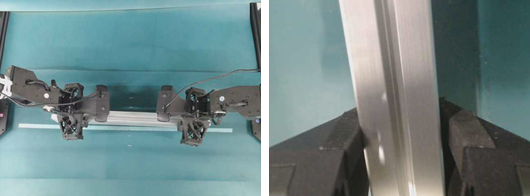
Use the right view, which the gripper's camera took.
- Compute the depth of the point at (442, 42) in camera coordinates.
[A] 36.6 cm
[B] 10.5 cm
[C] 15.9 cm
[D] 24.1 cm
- [C] 15.9 cm
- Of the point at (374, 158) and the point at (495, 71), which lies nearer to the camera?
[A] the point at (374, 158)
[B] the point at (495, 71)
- [A] the point at (374, 158)
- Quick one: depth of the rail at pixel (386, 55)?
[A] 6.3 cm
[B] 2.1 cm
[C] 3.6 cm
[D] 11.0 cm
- [D] 11.0 cm
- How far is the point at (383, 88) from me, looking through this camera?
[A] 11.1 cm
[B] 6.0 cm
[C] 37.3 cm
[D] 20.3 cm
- [A] 11.1 cm
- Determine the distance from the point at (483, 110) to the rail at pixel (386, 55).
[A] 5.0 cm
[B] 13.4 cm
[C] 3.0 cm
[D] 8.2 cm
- [D] 8.2 cm
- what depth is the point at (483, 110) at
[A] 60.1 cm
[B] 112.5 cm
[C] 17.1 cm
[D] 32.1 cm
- [C] 17.1 cm
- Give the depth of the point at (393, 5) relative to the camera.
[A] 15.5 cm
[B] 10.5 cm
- [B] 10.5 cm
